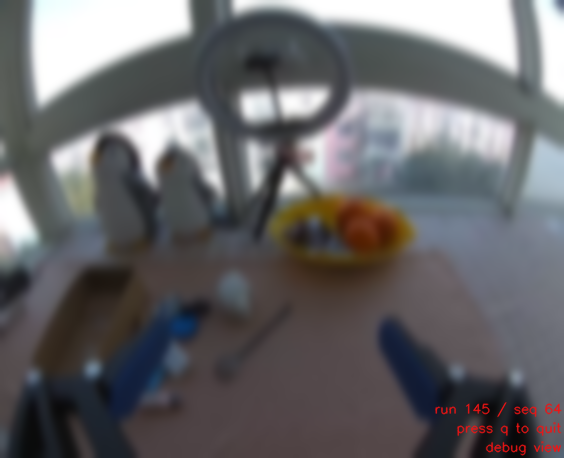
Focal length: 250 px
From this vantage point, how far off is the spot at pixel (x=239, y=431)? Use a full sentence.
From the viewpoint of this photo, the spot at pixel (x=239, y=431) is 22.3 cm away.
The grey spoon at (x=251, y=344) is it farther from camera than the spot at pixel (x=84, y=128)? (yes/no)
no
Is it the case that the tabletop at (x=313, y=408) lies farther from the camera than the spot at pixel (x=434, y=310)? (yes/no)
no
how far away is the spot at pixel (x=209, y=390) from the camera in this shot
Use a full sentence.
As far as I can tell, the spot at pixel (x=209, y=390) is 27.3 cm from the camera.
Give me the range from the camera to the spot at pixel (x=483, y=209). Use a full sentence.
Seen from the camera, the spot at pixel (x=483, y=209) lies at a depth of 60.4 cm.
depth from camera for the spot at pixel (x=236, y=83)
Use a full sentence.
The spot at pixel (x=236, y=83) appears at a camera distance of 44.4 cm.
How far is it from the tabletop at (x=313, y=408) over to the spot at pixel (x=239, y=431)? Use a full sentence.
The distance separating the tabletop at (x=313, y=408) and the spot at pixel (x=239, y=431) is roughly 9.8 cm.
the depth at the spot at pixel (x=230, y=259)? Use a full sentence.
In this image, the depth of the spot at pixel (x=230, y=259) is roughly 49.7 cm.
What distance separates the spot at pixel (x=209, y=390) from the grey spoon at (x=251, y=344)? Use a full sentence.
The segment joining the spot at pixel (x=209, y=390) and the grey spoon at (x=251, y=344) has a length of 9.4 cm.
